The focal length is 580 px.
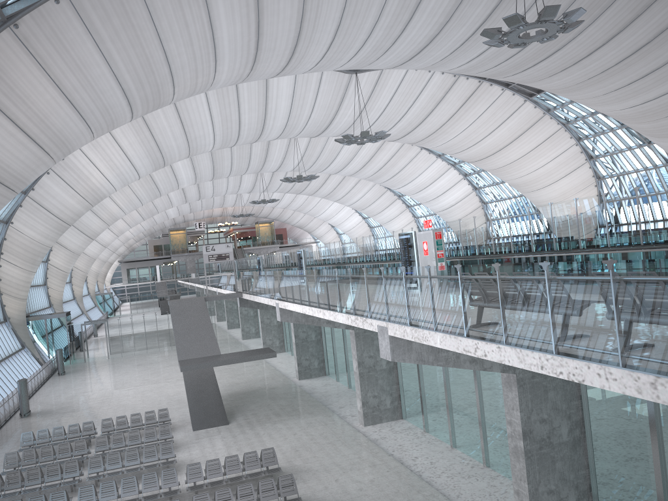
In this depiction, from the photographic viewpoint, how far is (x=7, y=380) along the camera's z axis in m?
33.2

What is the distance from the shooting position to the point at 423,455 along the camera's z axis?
18.0m

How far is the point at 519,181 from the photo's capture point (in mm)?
55172

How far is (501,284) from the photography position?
7.41 meters

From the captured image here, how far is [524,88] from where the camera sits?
4473 cm

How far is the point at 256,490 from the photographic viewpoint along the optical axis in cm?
1525

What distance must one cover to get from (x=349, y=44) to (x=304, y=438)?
1899 centimetres

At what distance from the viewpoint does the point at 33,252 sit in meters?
40.6

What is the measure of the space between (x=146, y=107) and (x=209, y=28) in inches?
223

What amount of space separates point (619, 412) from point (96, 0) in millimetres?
20440

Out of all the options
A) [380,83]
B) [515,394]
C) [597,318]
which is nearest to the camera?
[597,318]

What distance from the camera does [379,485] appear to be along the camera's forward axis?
15.8 meters

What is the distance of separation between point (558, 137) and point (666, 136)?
11113 mm

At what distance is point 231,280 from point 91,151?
14.5 m

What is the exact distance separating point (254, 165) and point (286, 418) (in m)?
43.8

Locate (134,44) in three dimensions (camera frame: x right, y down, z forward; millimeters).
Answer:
(-7778, -8058, 22578)

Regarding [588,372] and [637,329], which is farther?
[588,372]

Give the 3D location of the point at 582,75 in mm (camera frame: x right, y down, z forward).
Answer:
(14920, -10501, 34682)

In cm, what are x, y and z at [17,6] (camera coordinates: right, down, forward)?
(-1033, -796, 1891)

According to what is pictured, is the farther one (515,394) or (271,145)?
(271,145)

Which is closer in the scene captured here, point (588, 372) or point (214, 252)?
point (588, 372)

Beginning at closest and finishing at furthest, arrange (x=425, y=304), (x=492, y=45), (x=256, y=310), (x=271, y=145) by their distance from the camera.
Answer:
(x=425, y=304)
(x=492, y=45)
(x=256, y=310)
(x=271, y=145)

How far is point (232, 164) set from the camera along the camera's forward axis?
61636mm
